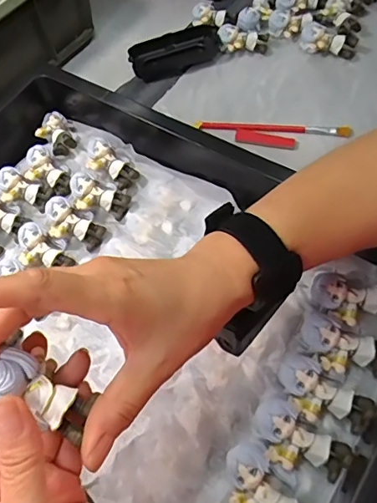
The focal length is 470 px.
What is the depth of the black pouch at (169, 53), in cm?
61.9
